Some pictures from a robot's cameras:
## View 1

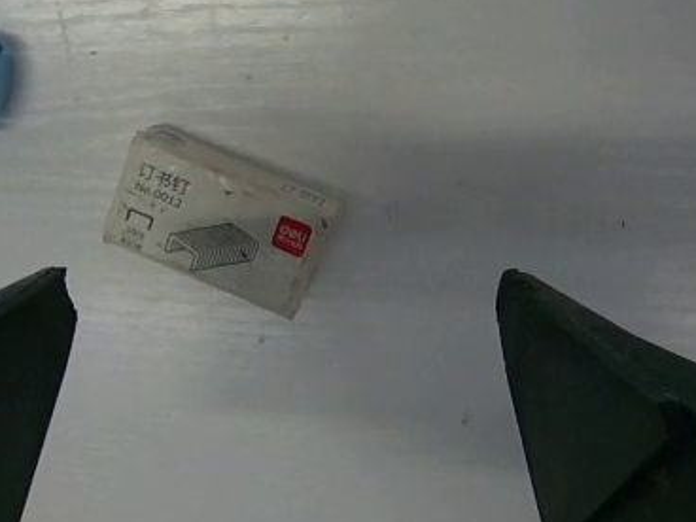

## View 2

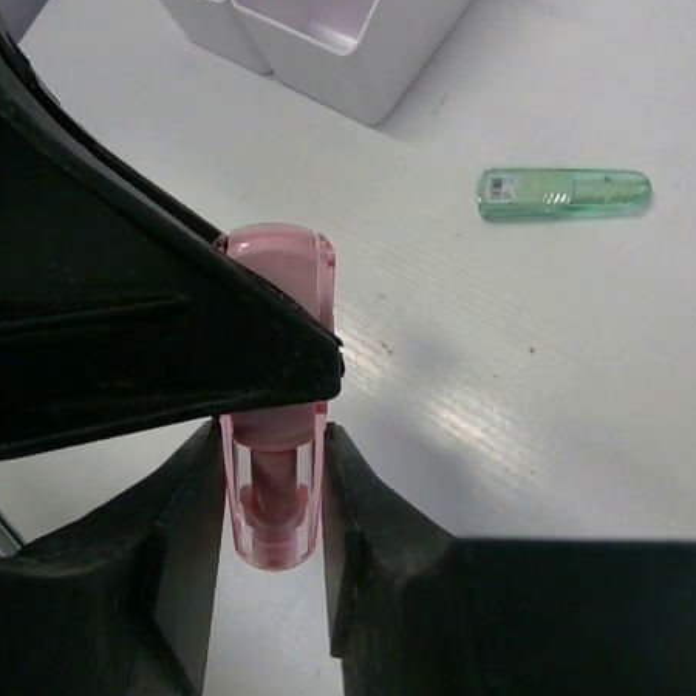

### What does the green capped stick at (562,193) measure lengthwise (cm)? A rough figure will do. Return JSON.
{"estimate_cm": 9}

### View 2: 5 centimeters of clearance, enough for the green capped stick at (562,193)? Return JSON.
{"estimate": true}

